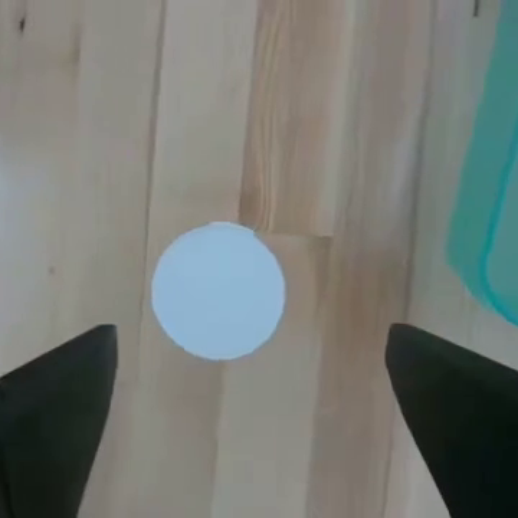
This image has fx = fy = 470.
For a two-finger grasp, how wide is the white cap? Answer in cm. Around 4.6cm across.
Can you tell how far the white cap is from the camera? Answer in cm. Maybe 15.9cm.
